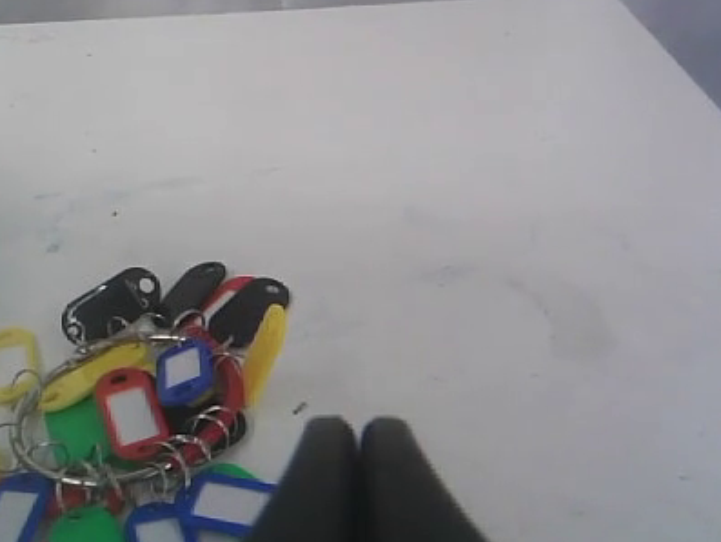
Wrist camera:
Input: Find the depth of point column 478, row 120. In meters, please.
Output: 0.54 meters
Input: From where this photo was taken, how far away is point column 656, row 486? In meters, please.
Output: 0.32 meters
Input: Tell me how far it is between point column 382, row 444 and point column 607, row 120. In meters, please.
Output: 0.47 meters
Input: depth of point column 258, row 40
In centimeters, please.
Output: 65 centimeters
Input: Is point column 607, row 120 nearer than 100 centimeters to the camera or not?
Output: yes
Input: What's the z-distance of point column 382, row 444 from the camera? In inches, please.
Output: 4 inches
